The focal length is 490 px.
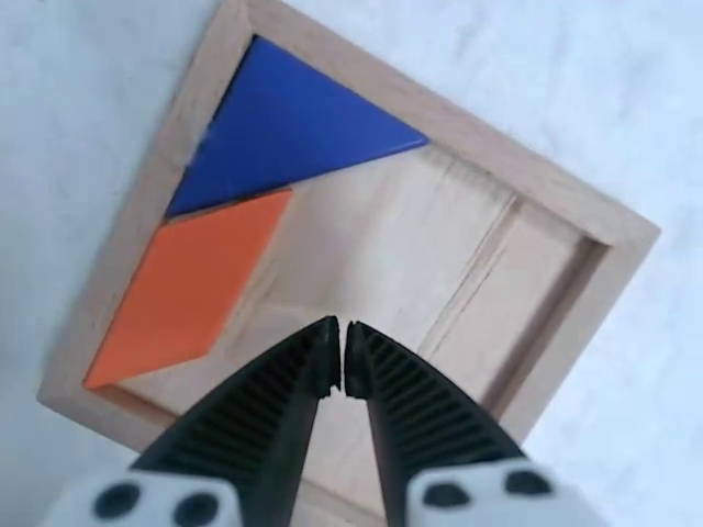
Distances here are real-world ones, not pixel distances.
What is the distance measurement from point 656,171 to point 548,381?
6.5 cm

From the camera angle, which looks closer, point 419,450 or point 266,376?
point 419,450

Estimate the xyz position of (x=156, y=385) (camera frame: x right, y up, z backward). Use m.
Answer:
(-0.059, -0.035, -0.143)

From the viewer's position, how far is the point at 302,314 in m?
0.140

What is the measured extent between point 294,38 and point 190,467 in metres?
0.098

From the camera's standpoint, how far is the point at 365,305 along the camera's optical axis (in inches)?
5.51

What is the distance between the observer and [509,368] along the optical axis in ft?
0.477

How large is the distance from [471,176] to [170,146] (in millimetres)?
79

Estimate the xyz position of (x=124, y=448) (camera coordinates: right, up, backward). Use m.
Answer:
(-0.069, -0.053, -0.143)

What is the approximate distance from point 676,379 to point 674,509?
4.5 cm

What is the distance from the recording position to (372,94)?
0.125m

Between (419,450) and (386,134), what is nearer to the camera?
(419,450)

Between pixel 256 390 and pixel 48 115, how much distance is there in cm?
8.8

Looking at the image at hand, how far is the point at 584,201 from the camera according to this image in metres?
0.133

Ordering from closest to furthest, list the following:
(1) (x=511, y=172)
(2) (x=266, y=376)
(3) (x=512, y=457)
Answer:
(3) (x=512, y=457)
(2) (x=266, y=376)
(1) (x=511, y=172)

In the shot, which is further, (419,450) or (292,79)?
(292,79)

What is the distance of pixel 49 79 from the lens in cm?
12.2

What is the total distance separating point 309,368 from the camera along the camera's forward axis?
10.8cm

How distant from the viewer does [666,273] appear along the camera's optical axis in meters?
0.139

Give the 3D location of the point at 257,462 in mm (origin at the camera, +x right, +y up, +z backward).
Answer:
(-18, -33, -83)

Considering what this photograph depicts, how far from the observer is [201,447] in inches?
3.37

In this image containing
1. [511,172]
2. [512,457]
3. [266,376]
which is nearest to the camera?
[512,457]
